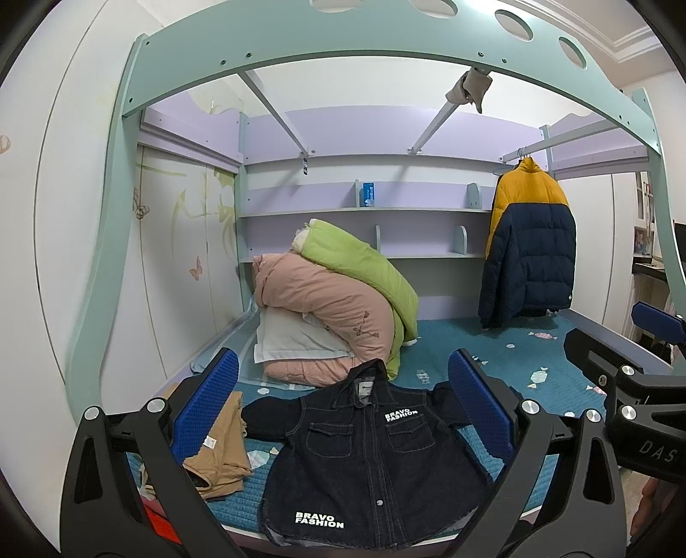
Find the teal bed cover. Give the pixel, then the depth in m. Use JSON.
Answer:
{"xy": [515, 356], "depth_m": 0.937}

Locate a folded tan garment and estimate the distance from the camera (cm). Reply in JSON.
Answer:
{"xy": [223, 447], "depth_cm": 44.6}

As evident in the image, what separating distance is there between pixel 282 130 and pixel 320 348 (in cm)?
116.4

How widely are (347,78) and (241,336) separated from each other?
58.02 inches

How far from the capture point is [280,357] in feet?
2.805

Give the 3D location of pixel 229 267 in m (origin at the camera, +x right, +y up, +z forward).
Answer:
(-0.584, 0.048, 1.261)

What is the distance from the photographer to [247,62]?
399mm

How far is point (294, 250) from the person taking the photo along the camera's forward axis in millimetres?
945

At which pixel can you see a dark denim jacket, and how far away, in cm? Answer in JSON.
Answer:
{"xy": [365, 464], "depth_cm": 51.5}

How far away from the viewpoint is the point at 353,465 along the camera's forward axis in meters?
0.514

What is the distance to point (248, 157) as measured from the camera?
131.9cm

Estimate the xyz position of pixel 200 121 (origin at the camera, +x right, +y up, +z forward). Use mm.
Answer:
(-597, 645, 839)

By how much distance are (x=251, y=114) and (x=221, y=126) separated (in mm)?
343

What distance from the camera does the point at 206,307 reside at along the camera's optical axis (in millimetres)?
1037

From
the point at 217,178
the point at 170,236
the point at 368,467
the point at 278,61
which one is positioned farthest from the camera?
the point at 217,178

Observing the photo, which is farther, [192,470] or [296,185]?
[296,185]

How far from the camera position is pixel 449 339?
1.183 m

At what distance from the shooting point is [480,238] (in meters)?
1.276

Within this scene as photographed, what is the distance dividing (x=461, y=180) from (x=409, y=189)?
12.31 inches

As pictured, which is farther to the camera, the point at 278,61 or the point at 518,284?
the point at 518,284
